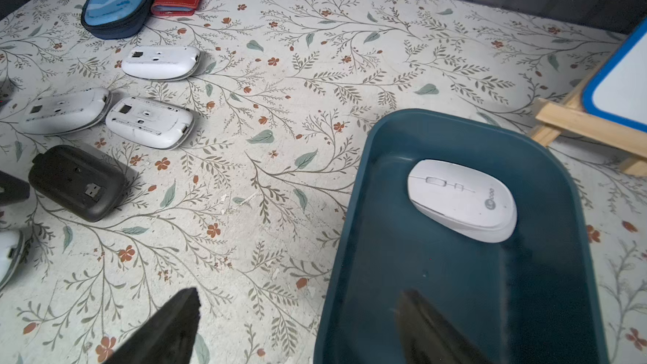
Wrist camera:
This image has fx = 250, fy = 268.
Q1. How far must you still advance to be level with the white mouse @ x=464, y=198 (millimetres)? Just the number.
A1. 125

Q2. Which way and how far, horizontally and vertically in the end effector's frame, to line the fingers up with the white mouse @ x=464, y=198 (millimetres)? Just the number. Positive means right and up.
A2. 147, -40

